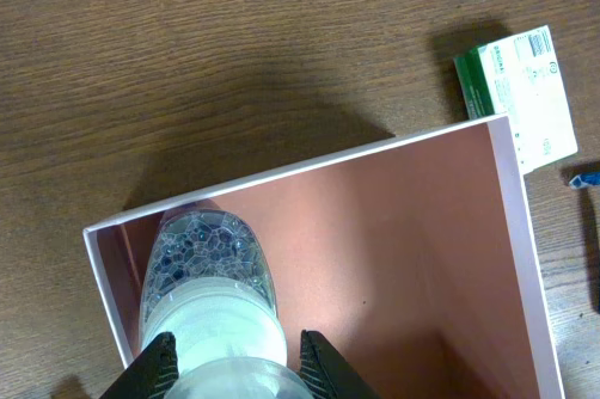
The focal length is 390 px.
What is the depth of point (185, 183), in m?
0.246
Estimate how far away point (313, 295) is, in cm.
26.3
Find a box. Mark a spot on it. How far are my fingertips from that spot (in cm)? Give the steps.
Where the fingertips would meet: pixel (239, 352), depth ≈ 9.5 cm
Box: pixel (509, 69), depth ≈ 24.1 cm
Ahead = object depth - fingertip depth = 24.1 - 9.5 = 14.6 cm
Right of the fingertips ≈ 16.8 cm
Down from the fingertips ≈ -12.5 cm
Straight-line distance = √(ahead² + right² + down²) = √(14.6² + 16.8² + (-12.5)²) = 25.5 cm
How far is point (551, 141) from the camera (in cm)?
24.9
